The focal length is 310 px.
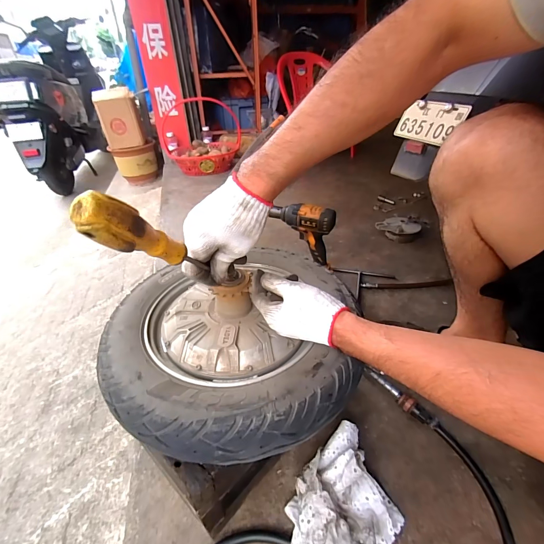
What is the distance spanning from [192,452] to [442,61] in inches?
18.47

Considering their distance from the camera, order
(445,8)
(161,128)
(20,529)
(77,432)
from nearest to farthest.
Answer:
(445,8)
(20,529)
(77,432)
(161,128)

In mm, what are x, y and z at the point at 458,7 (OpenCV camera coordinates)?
(155, -219, 256)

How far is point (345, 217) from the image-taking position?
132.7 centimetres

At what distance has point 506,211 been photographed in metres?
0.338

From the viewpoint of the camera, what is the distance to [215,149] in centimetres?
194.0

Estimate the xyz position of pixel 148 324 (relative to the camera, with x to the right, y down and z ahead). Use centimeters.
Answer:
(-18.9, 8.0, 47.3)

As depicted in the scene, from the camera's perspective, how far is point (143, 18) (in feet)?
6.068

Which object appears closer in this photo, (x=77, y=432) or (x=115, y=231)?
(x=115, y=231)

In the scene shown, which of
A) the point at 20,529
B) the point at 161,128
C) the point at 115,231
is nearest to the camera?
the point at 115,231

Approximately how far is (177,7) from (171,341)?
2.273 meters

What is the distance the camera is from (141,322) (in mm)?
469

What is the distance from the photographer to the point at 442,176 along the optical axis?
37.2 centimetres

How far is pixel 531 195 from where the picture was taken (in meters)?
0.320

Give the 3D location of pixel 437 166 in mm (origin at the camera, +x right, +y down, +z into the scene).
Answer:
(200, -127, 374)

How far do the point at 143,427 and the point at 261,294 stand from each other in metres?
0.208

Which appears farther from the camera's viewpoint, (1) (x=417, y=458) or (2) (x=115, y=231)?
(1) (x=417, y=458)

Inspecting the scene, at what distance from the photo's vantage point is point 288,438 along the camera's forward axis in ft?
1.133

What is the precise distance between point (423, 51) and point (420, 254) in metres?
0.866

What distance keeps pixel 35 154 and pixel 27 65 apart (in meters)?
0.561

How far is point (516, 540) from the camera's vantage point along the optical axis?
43.1cm

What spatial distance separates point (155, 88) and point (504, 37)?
7.125ft

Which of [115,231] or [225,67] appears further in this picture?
[225,67]
